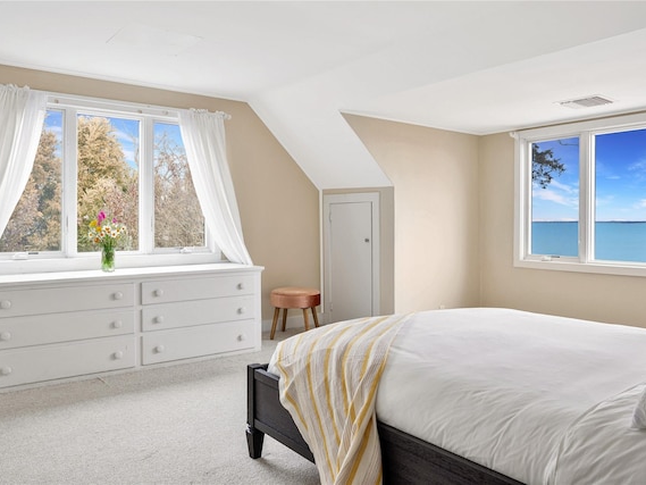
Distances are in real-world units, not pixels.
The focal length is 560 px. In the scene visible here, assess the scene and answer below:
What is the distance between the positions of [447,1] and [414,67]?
0.78 meters

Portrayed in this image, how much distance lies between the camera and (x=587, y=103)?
445 cm

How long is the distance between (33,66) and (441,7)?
2.99 metres

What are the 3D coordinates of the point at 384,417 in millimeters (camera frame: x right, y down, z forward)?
(221, 629, 2023)

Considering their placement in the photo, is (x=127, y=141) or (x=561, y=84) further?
(x=127, y=141)

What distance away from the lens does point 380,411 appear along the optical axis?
6.68ft

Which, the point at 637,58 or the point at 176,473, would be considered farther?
the point at 637,58

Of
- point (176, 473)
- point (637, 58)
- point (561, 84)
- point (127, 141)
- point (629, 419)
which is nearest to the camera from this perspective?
point (629, 419)

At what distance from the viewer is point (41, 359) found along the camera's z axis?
3.76 m

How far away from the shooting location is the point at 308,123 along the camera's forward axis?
497cm

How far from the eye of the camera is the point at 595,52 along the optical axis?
3.17 meters

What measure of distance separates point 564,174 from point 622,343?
3390 mm

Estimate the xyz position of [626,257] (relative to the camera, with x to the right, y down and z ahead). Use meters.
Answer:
(2.64, 0.13, 4.89)

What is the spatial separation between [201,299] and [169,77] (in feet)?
5.82

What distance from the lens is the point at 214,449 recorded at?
2.79 m

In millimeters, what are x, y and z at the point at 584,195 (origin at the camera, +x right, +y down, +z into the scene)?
(2386, -425, 5134)

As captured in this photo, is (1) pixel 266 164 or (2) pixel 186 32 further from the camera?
(1) pixel 266 164

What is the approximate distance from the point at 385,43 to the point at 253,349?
261 cm

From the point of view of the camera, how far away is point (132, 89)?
465 cm

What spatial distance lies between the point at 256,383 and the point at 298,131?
3029mm

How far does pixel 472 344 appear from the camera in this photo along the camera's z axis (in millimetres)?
2283

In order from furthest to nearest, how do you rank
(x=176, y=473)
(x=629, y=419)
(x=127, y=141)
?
(x=127, y=141) → (x=176, y=473) → (x=629, y=419)

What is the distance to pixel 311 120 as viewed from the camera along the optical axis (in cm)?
492
